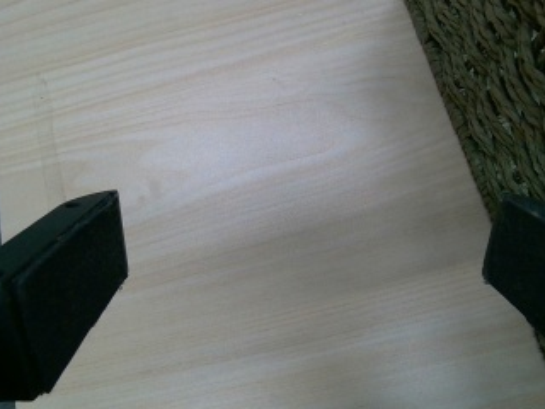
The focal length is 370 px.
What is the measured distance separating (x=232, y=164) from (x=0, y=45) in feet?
0.498

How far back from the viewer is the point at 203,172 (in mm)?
181

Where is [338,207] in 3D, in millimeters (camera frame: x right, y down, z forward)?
(30, 1, 171)

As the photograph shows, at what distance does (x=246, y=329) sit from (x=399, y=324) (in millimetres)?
67

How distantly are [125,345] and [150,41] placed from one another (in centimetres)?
15.4

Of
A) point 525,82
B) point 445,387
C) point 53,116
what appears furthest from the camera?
point 53,116

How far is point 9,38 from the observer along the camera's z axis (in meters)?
0.208

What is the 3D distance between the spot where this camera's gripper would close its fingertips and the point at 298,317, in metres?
0.071

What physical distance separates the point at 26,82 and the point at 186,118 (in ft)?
0.308

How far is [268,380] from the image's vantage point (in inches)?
6.30

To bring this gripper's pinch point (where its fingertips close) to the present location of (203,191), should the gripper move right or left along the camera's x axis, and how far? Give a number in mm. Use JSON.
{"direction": "left", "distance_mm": 45}

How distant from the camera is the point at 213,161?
18.1 centimetres

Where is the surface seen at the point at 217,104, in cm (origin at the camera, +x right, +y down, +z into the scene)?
(-2.8, -5.0, 18.7)

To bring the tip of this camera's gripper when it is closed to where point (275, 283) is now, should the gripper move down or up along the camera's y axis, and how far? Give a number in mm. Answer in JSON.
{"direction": "down", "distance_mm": 34}

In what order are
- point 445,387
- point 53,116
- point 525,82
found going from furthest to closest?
point 53,116, point 445,387, point 525,82

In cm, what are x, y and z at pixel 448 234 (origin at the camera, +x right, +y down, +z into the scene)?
(7.9, 1.3, 16.4)

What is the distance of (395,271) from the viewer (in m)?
0.163

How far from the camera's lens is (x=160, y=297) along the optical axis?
172 millimetres

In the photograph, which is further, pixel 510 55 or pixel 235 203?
pixel 235 203

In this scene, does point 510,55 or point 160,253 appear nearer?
point 510,55

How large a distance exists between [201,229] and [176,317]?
0.138 ft

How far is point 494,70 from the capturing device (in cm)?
13.0

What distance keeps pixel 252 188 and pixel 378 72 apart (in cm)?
8.5

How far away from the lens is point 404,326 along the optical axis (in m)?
0.158

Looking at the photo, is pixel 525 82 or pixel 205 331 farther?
pixel 205 331

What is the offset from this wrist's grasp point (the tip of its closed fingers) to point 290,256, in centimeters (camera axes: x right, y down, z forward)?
(-0.4, 2.2, 5.8)

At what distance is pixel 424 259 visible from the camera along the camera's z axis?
0.163 m
